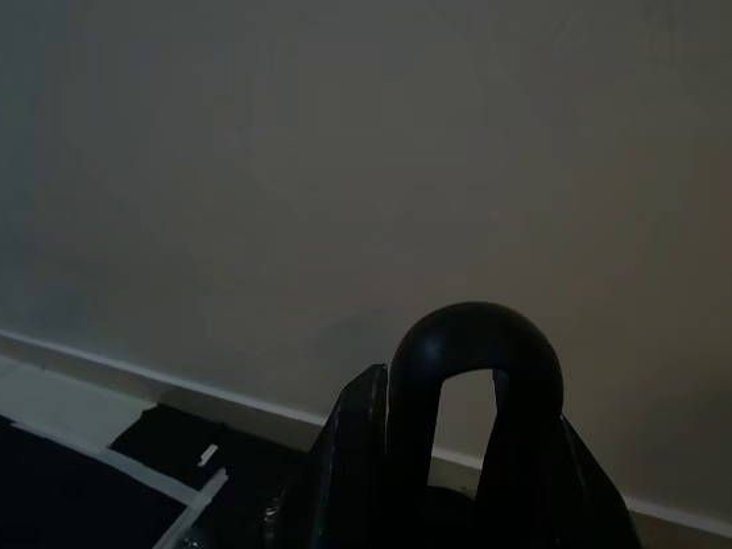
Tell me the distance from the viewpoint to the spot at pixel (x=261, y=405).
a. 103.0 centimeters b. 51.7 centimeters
a. 103.0 centimeters
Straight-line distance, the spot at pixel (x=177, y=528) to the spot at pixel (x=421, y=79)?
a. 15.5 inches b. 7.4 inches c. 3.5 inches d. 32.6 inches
d. 32.6 inches
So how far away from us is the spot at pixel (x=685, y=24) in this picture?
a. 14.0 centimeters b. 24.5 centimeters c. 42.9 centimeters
c. 42.9 centimeters
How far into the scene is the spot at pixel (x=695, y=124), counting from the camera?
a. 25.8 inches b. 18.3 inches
b. 18.3 inches
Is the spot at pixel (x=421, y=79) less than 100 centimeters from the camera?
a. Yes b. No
a. Yes
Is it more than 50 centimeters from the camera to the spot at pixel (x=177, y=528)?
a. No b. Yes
b. Yes
